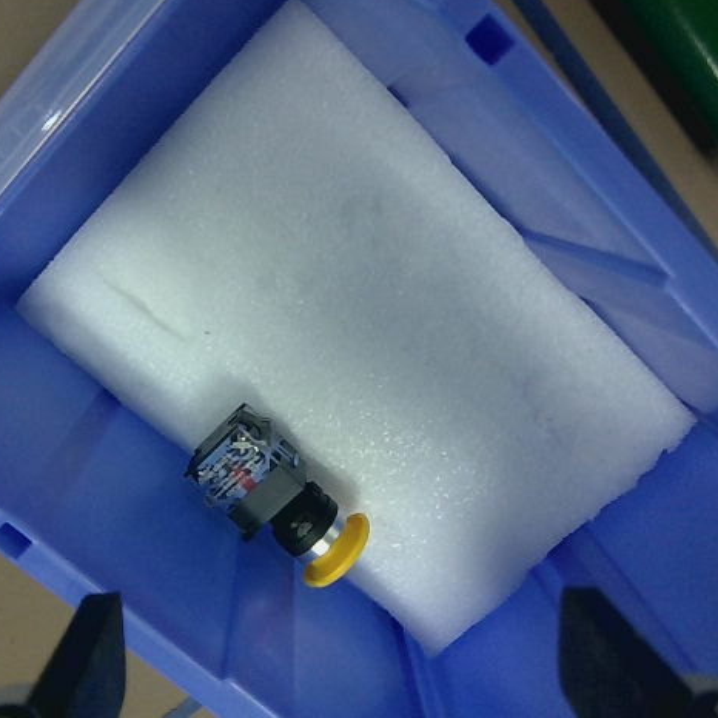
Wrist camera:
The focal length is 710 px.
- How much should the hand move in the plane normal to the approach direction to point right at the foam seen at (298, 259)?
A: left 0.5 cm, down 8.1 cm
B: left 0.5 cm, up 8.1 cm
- B
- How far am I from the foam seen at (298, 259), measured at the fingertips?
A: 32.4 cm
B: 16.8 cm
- B
